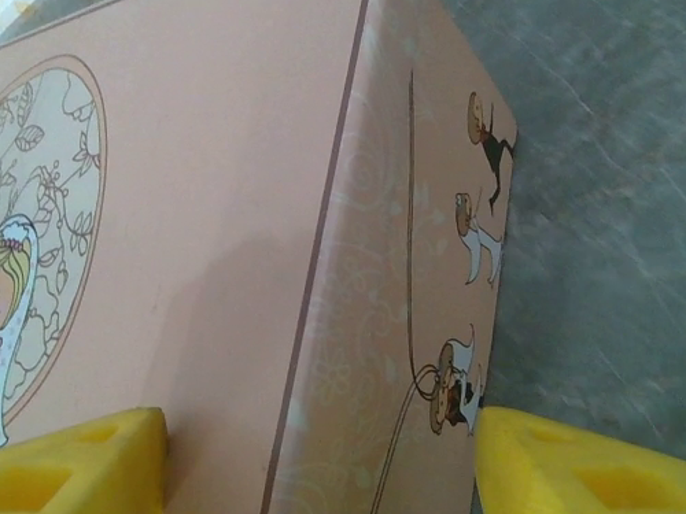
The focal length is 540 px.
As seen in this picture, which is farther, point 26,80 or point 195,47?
point 26,80

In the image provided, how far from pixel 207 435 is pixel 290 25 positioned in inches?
3.00

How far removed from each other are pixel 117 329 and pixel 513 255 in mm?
107

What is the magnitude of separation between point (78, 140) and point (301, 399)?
9.8 centimetres

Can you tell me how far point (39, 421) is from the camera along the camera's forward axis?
0.12 meters

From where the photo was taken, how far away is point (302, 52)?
98 millimetres

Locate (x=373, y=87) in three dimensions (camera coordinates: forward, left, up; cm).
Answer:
(9.1, -0.5, 2.9)

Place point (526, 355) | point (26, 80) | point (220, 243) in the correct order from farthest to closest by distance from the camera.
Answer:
point (26, 80)
point (526, 355)
point (220, 243)

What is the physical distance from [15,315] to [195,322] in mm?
66

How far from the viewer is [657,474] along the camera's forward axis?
0.234 feet

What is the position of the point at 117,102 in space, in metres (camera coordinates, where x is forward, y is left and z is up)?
(0.129, 0.056, 0.039)

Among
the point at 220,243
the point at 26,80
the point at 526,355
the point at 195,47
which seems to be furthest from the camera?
the point at 26,80

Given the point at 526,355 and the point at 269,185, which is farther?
the point at 526,355

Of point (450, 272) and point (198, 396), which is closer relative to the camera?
point (198, 396)

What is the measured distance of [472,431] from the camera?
13.1 centimetres

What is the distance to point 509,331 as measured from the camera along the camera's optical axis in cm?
15.1

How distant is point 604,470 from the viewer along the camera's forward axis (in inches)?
2.90

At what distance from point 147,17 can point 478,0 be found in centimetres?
11.2

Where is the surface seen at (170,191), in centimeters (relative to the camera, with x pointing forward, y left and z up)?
(10.8, 3.5, 1.4)

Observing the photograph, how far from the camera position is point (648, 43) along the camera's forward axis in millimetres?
148

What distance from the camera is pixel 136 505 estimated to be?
0.08 meters

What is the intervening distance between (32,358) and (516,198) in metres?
0.13

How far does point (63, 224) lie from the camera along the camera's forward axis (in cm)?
12.9
